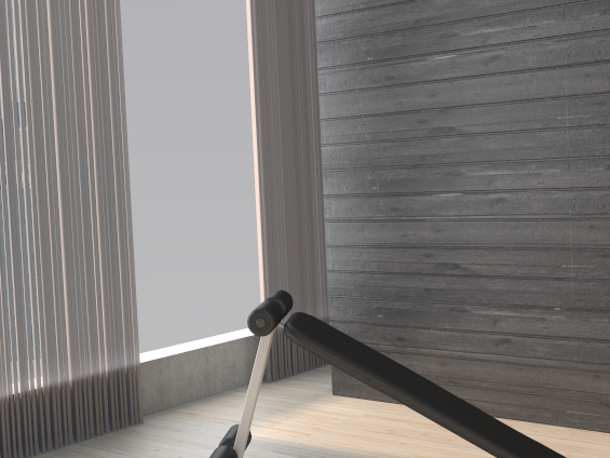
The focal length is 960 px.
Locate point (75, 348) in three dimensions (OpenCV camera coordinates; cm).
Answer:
(-101, 53, 416)

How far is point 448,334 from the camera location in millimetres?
4446

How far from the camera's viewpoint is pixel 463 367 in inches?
174

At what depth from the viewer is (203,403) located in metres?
4.79

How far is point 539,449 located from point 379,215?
185cm

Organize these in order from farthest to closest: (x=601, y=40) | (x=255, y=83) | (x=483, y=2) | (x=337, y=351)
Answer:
(x=255, y=83), (x=483, y=2), (x=601, y=40), (x=337, y=351)

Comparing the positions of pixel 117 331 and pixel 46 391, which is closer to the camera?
pixel 46 391

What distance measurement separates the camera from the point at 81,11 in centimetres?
417

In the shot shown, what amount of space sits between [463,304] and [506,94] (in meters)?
0.95

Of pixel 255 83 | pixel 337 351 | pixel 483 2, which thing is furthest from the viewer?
pixel 255 83

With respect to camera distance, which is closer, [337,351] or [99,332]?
[337,351]

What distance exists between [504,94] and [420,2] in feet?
1.97

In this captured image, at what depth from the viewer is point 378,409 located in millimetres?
4545

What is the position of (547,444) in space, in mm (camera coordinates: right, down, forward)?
(969, 862, 3903)

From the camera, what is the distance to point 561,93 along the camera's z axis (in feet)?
13.3

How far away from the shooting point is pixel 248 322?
109 inches

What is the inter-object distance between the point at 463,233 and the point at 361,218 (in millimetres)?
553

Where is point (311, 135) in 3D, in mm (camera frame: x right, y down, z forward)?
(35, -536, 5505)

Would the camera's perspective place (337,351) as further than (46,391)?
No

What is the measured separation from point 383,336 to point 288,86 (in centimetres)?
155

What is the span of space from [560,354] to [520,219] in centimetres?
60

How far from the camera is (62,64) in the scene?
4.07 m

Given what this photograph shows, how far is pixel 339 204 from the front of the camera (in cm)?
476
